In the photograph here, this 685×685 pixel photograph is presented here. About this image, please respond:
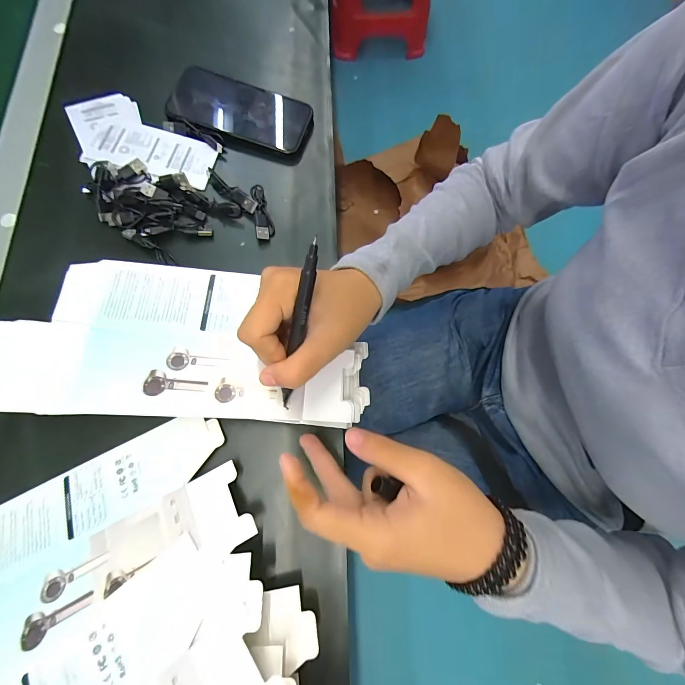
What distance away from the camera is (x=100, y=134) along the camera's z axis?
0.358 meters

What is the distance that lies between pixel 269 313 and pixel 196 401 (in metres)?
0.097

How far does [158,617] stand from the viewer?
212 millimetres

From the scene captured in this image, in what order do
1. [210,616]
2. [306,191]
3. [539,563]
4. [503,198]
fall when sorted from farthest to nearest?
[306,191] → [503,198] → [210,616] → [539,563]

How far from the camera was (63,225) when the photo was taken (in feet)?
1.106

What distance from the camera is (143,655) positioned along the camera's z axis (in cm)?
20.3

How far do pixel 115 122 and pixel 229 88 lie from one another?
126mm

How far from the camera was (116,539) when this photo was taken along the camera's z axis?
24.2cm

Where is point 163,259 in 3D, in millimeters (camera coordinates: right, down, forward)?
(-172, -80, 331)

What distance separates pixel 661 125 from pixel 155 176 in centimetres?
39.6

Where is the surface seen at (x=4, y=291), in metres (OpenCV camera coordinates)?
(-0.310, -0.047, 0.316)

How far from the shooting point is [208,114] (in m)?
0.387

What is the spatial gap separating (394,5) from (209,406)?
2.034 metres

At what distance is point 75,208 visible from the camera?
0.340m

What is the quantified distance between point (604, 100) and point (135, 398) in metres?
0.370

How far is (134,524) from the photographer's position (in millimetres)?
246

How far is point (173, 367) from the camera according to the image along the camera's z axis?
0.836ft

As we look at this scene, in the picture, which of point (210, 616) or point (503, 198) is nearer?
point (210, 616)

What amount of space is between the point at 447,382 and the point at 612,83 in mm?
299

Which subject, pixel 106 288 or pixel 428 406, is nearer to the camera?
pixel 106 288

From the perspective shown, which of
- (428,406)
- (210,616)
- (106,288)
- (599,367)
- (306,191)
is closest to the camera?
(210,616)

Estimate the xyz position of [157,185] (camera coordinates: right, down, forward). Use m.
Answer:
(-0.184, -0.157, 0.343)

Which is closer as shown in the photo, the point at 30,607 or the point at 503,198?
the point at 30,607
